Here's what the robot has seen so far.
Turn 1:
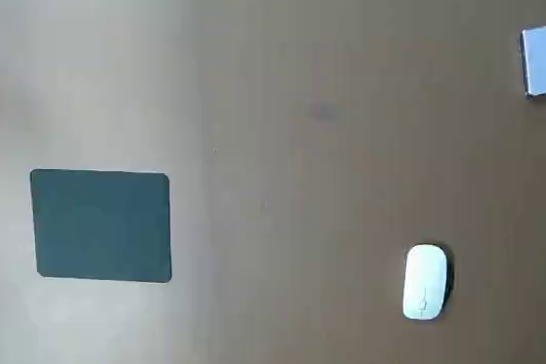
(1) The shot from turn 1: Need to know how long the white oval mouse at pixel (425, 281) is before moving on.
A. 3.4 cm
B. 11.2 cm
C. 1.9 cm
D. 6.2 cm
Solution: B.
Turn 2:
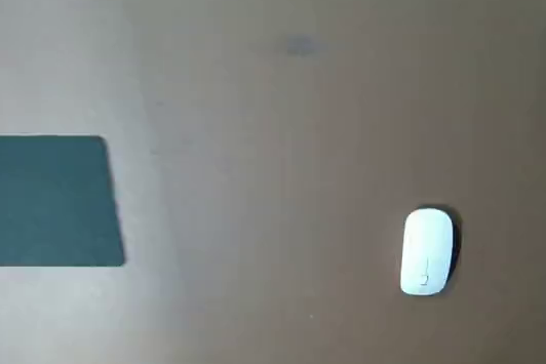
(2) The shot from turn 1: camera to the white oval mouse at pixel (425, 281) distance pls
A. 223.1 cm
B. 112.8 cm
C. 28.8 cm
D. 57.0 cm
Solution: D.
